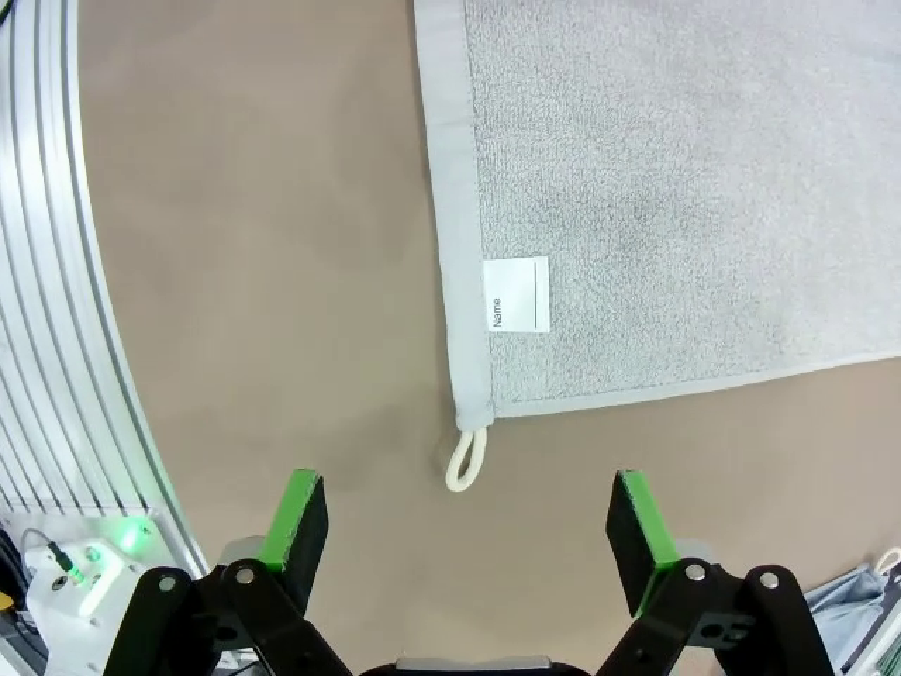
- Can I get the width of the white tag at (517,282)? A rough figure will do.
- about 3 cm
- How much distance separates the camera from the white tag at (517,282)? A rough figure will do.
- about 21 cm
